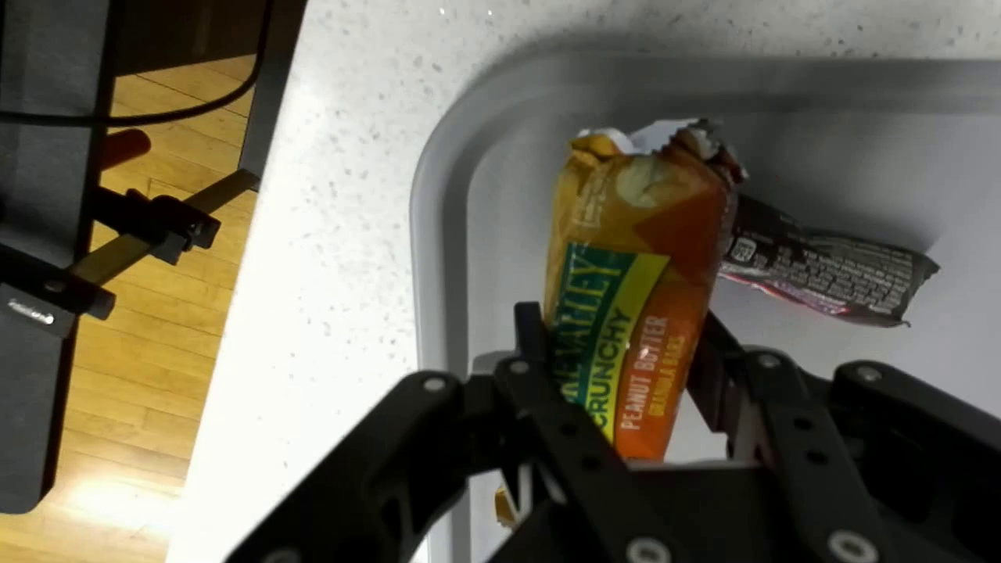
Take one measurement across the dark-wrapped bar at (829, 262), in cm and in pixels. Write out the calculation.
Actual size: about 2.9 cm
Endpoints: (814, 309), (839, 232)
Size in the image = sqrt((839 - 814)^2 + (309 - 232)^2) = 81 px
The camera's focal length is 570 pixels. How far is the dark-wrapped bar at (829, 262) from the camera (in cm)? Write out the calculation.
Distance = focal length * actual size / size in the image = 570 * 2.9 / 81 = 20.4 cm
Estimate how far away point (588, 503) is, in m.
0.077
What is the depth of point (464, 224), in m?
0.218
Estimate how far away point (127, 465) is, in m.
1.352
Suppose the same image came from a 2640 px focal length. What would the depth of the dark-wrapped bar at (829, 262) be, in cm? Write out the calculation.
Distance = focal length * actual size / size in the image = 2640 * 2.9 / 81 = 94.5 cm
